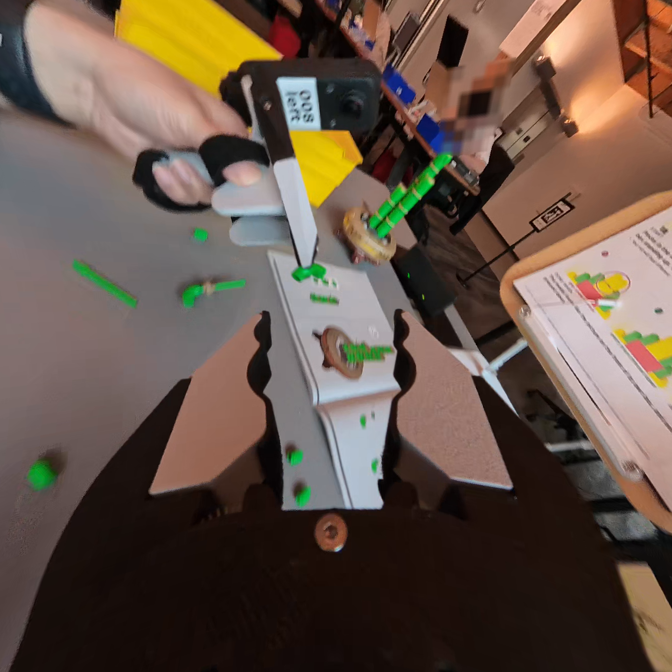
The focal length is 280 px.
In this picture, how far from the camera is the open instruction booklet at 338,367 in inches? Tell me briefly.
The camera is separated from the open instruction booklet at 338,367 by 12.0 inches.

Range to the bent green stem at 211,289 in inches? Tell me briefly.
The bent green stem at 211,289 sits 10.1 inches from the camera.

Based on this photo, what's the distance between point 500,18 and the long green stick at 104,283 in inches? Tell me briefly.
Measured point to point, point 500,18 and the long green stick at 104,283 are 279.6 inches apart.

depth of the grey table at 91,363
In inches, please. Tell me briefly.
The grey table at 91,363 sits 7.1 inches from the camera.

